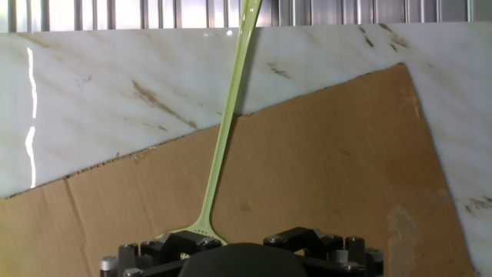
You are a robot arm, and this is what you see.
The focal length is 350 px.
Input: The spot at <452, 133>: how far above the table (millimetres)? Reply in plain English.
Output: Measured up from the table, the spot at <452, 133> is at 0 millimeters.
